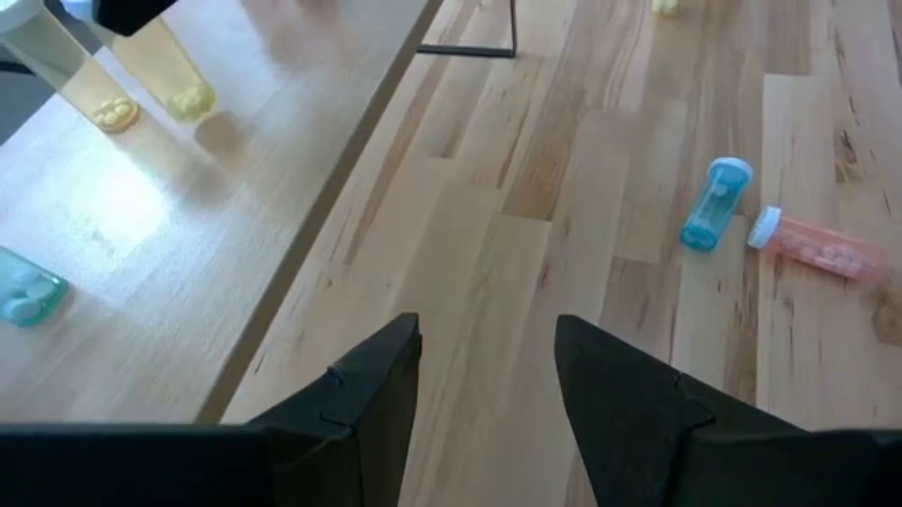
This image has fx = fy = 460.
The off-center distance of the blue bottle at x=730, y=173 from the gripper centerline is 17 centimetres right.
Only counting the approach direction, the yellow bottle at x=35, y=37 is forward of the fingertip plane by 11 centimetres.
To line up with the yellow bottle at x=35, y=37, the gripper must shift left.
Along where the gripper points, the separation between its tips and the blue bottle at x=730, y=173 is 20 centimetres.
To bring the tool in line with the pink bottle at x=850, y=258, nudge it right.
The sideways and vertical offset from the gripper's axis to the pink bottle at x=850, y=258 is 22 centimetres right and 4 centimetres down.
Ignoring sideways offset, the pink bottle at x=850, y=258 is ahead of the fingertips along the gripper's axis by 15 centimetres.
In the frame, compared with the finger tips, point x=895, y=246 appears higher.
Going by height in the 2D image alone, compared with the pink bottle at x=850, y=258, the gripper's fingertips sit lower.
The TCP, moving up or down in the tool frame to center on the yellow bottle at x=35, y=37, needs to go 8 centimetres up.
